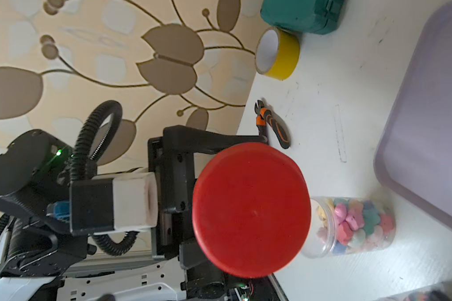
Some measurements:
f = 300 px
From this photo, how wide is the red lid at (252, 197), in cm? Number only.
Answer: 6.1
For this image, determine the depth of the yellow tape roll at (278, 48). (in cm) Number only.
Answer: 55.6
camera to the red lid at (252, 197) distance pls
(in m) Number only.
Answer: 0.155
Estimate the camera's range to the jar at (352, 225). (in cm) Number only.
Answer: 33.4
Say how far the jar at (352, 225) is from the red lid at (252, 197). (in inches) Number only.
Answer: 8.5
